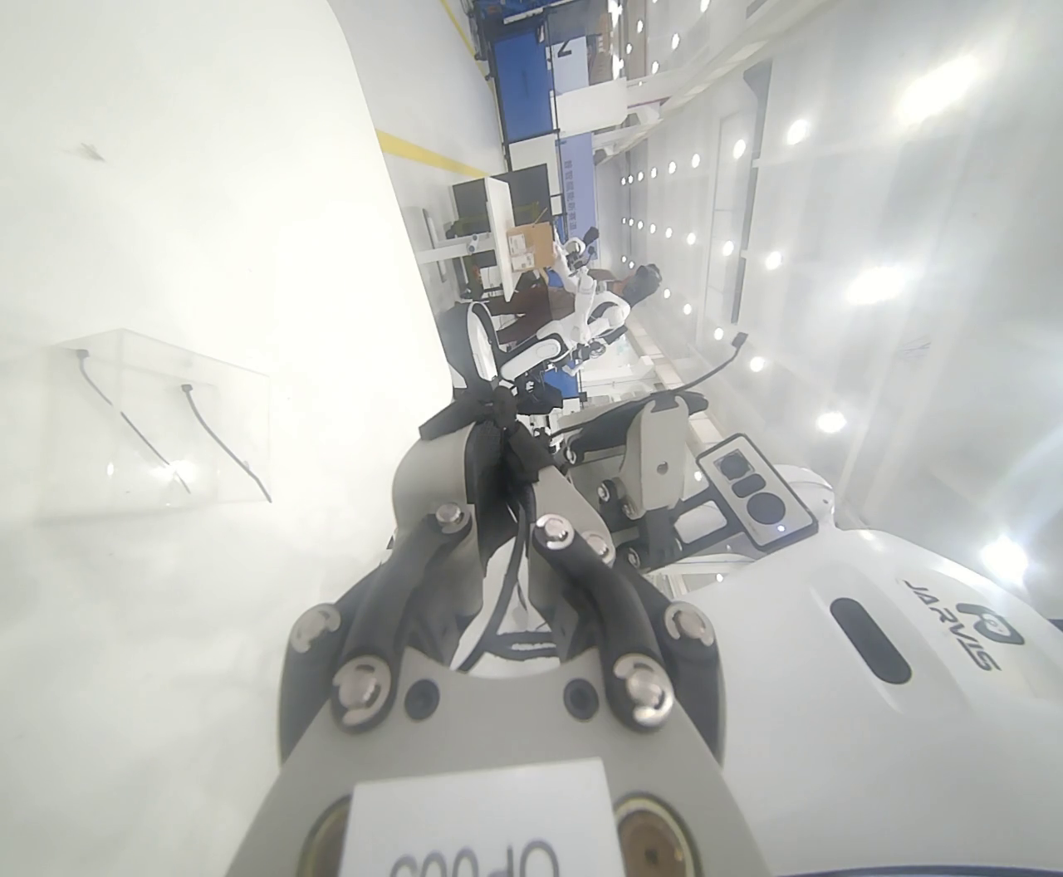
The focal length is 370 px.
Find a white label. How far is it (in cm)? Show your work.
Pixel: (536, 820)
Edges: (350, 818), (613, 818)
Size in pixels = 613 - 350 = 263 px
True size ≈ 3.5 cm
Distance = focal length * true size / size in pixels = 370 * 3.5 / 263 = 4.9 cm
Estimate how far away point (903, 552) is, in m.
0.353
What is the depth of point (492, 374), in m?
2.484
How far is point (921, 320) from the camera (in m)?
3.064
